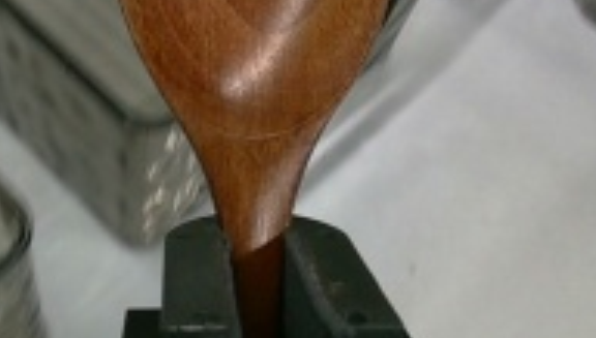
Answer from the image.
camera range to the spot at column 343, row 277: 0.083 m
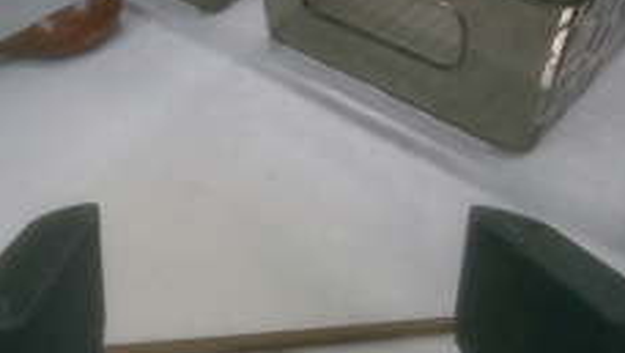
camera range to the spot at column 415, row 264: 0.236 m
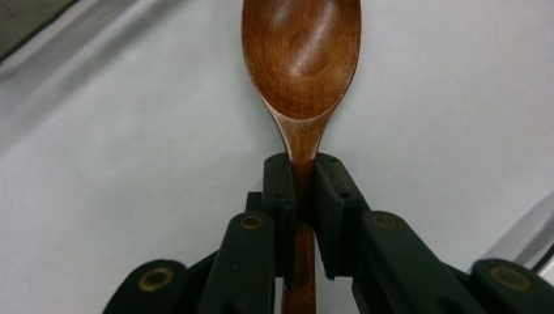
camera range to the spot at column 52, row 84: 0.108 m
